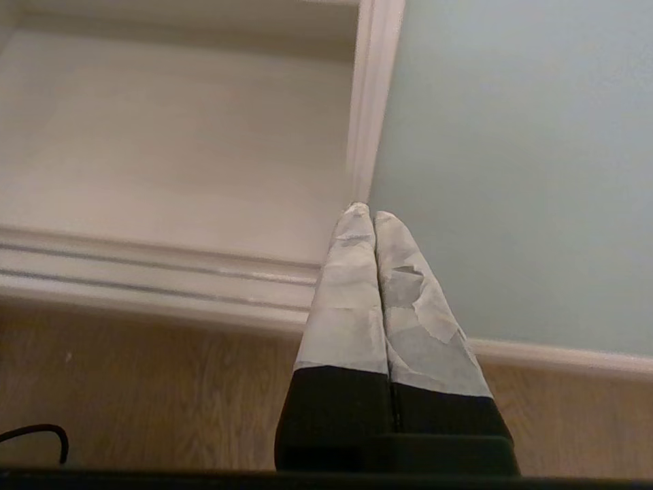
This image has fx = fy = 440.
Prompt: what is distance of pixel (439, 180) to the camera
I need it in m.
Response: 0.305 meters.

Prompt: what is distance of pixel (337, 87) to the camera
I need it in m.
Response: 0.846 meters.

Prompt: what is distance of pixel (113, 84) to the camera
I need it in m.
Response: 0.831 meters.

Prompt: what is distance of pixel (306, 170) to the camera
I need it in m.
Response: 0.762 meters.

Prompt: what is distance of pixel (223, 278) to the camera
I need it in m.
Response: 0.684 meters.

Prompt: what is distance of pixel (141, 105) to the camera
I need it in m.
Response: 0.813 meters.

